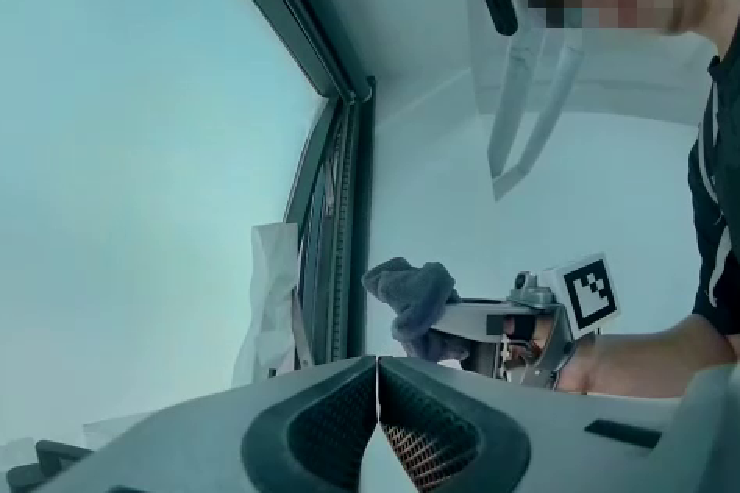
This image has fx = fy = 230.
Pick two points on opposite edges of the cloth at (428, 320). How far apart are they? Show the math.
Real size: about 11.3 cm
Opposite edges: (396, 257), (447, 358)
Apparent size = sqrt((447 - 396)^2 + (358 - 257)^2) = 113 px
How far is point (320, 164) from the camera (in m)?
0.51
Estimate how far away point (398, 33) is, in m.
0.45
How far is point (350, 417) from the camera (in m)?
0.08
